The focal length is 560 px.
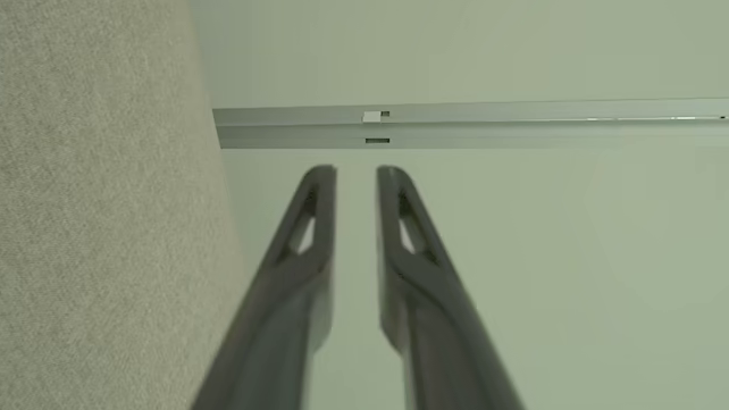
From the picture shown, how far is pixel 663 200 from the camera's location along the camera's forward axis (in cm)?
80.2

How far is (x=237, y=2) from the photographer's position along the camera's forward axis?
2.193 feet

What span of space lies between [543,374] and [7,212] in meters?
1.006

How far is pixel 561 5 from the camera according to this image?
0.654m

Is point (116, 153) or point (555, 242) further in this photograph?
point (555, 242)

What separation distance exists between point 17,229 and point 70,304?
4.8 cm

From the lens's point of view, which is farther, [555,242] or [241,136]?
[555,242]

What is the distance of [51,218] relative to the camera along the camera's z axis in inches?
8.40

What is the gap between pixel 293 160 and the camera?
0.816 m

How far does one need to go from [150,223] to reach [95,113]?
0.079 meters

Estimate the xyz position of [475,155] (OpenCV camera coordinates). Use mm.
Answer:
(158, -73, 794)

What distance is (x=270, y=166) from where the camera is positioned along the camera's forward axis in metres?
0.827

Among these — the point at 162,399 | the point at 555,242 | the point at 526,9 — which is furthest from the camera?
the point at 555,242

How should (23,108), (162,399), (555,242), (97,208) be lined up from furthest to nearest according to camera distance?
(555,242), (162,399), (97,208), (23,108)

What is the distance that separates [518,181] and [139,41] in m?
0.636

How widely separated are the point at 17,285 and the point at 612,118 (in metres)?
0.716

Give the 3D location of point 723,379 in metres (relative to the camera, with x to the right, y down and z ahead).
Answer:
(0.618, 0.300, 0.998)

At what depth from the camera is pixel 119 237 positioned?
0.269 meters

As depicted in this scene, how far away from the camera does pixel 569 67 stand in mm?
701

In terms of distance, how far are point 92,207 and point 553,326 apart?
877 millimetres

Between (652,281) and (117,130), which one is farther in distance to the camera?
(652,281)

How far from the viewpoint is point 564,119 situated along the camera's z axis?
742 millimetres

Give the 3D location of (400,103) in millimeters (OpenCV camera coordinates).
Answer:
(49, -139, 746)
